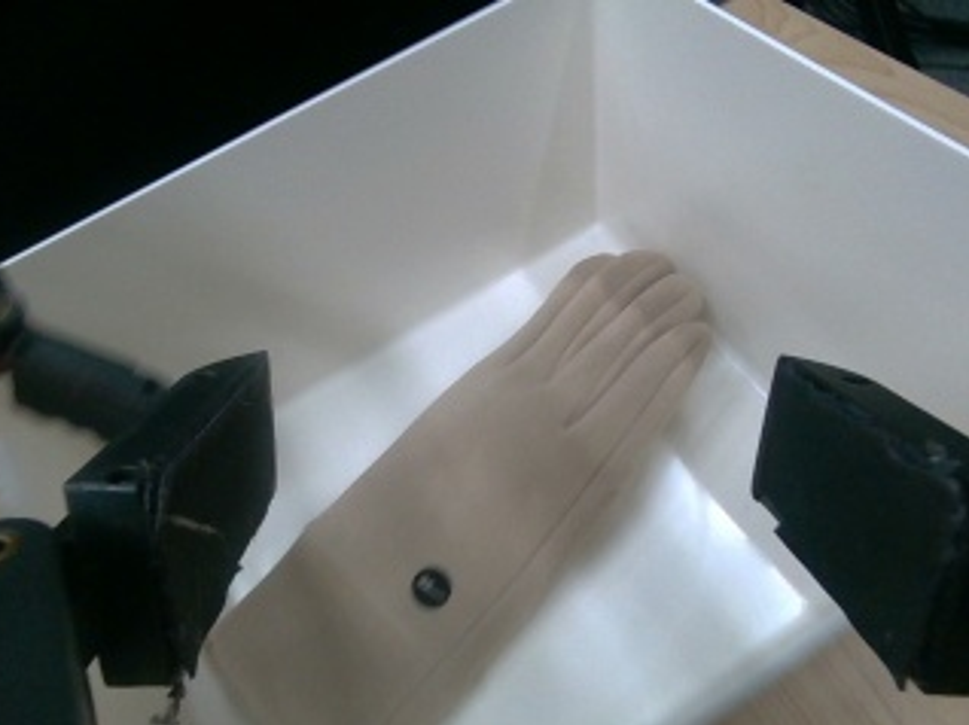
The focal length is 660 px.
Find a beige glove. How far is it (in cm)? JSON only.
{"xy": [367, 632], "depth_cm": 24.3}
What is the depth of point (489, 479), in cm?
25.8
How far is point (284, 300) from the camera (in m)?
0.281
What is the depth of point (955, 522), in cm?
6.5
